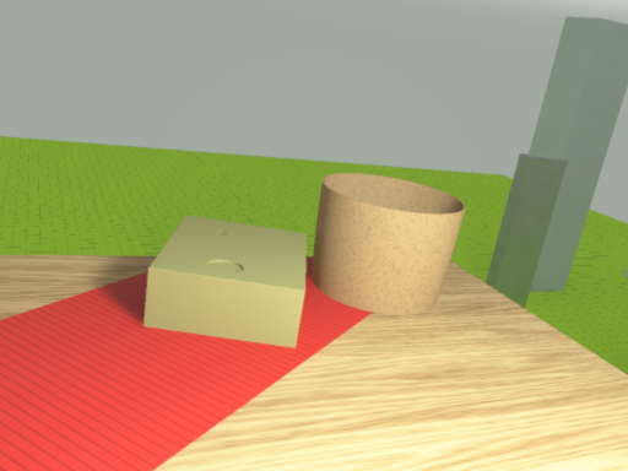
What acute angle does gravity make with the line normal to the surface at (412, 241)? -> About 88°
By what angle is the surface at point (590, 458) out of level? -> About 0°
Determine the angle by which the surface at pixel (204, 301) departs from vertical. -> About 0°
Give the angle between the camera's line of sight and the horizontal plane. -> About 18°
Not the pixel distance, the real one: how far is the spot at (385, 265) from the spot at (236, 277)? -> About 21 centimeters
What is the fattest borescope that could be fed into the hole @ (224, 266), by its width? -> About 4 centimeters
